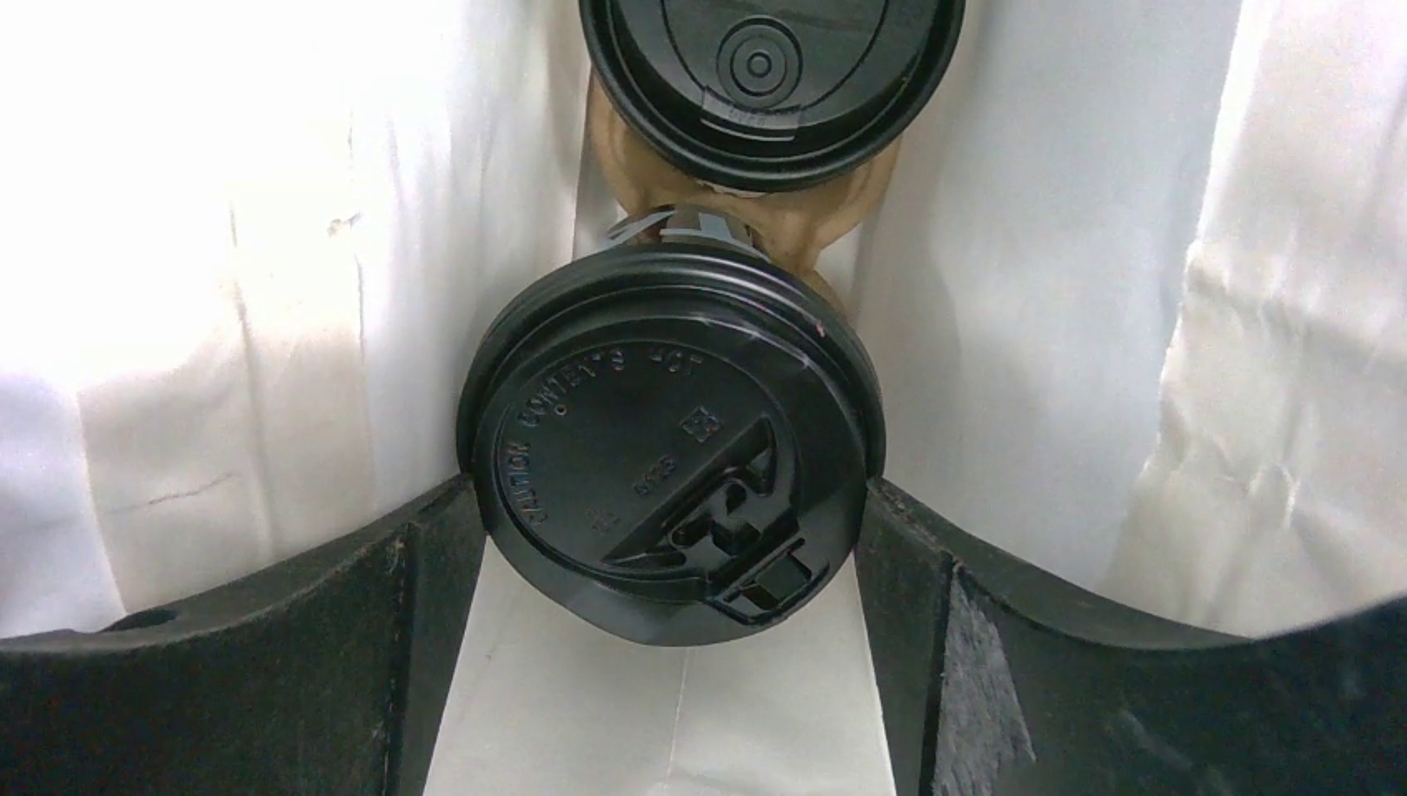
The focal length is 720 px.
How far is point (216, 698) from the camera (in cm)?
6.4
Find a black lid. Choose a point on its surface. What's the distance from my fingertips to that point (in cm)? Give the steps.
Where the fingertips would meet: pixel (666, 490), depth ~ 14.9 cm
Black lid: pixel (671, 423), depth ~ 13.8 cm
Forward = object depth - fingertip depth = 13.8 - 14.9 = -1.1 cm
Right of the fingertips ~ 0.1 cm
Down from the fingertips ~ -1.4 cm
Distance = sqrt(forward**2 + right**2 + down**2) = sqrt((-1.1)**2 + 0.1**2 + (-1.4)**2) = 1.8 cm
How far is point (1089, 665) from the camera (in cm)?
6.0
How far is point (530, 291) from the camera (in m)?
0.135
